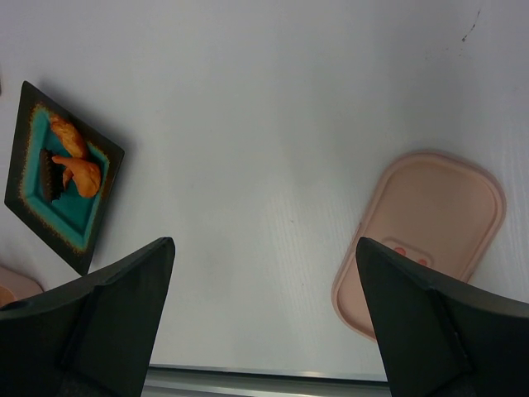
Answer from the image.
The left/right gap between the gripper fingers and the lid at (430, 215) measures 14.5 centimetres right.
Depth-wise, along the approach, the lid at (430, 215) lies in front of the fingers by 9.2 centimetres.
